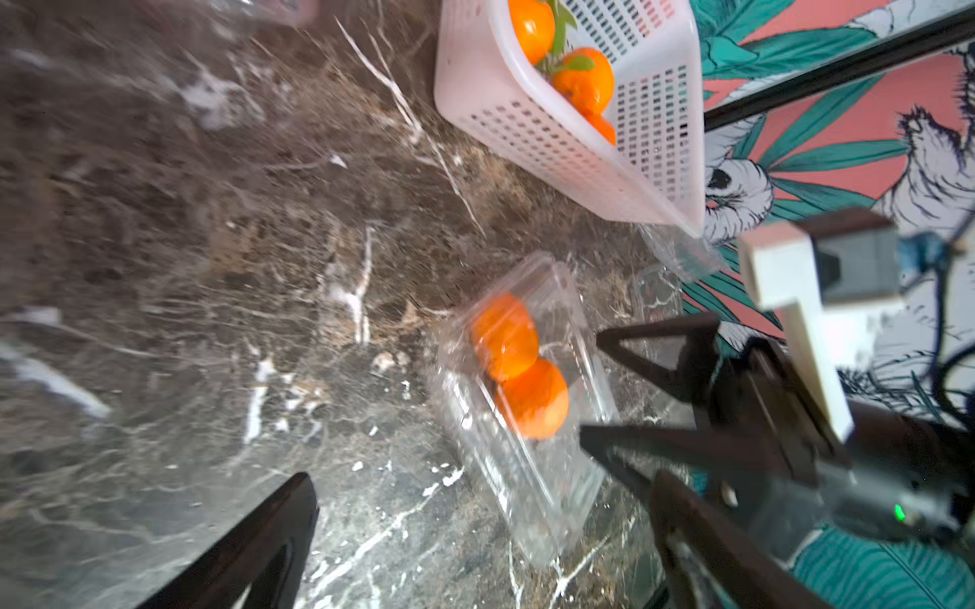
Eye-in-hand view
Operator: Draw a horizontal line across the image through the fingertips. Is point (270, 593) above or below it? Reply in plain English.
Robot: Point (270, 593) appears below the fingertips in the image.
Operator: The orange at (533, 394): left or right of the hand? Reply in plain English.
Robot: Right!
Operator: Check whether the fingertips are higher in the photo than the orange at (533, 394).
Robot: No.
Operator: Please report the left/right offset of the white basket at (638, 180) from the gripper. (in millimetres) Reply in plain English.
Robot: From here, 122 millimeters to the right.
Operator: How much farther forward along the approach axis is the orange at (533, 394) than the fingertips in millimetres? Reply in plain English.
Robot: Around 132 millimeters forward.
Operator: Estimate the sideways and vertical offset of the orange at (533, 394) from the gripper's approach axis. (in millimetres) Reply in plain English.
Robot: Move the gripper 40 millimeters to the right and 87 millimeters down.
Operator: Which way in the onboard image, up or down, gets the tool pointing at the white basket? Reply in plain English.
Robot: Should be up.
